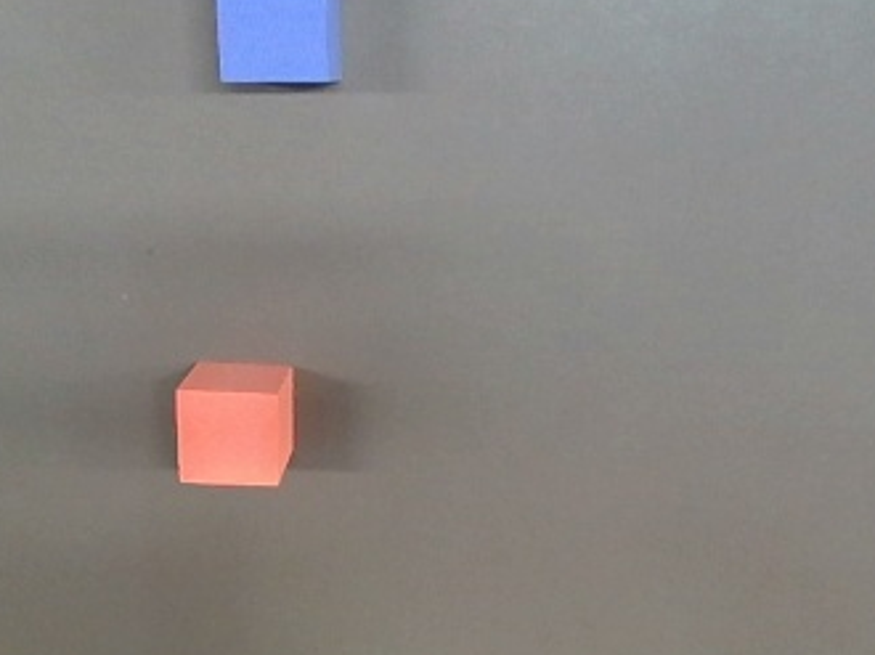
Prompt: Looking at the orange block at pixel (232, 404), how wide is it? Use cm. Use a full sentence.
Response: To grasp the orange block at pixel (232, 404), the gripper must open about 6.9 centimetres.

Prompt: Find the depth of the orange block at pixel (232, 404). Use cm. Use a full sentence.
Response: The z-distance from the camera to the orange block at pixel (232, 404) is 62.1 centimetres.

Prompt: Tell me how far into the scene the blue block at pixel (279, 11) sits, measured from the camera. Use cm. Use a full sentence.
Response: Measured from the camera, the blue block at pixel (279, 11) is 55.0 centimetres away.

